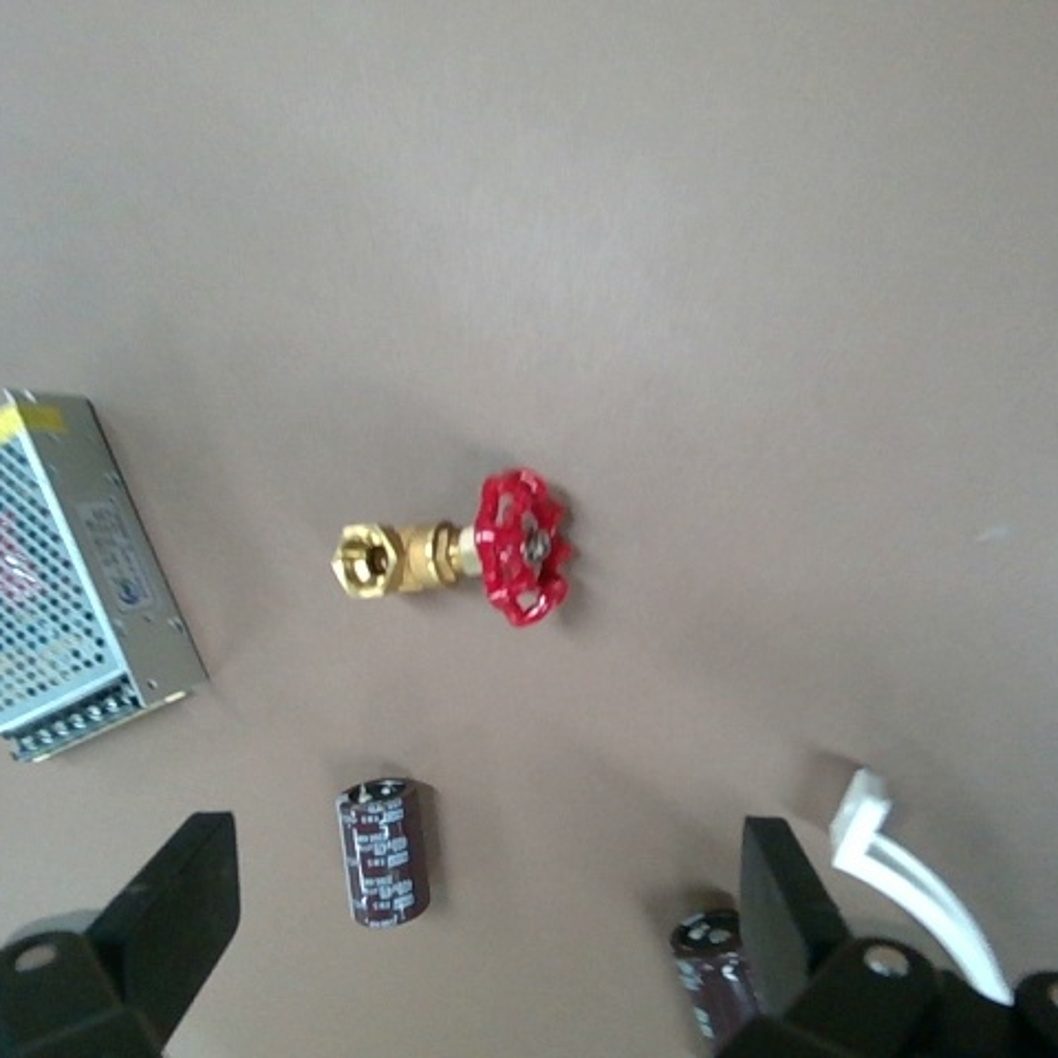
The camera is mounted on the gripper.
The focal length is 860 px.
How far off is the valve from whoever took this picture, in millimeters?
284 mm
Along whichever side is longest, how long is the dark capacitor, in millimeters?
52 mm
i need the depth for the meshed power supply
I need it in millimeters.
324 mm
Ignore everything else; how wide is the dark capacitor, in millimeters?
28 mm
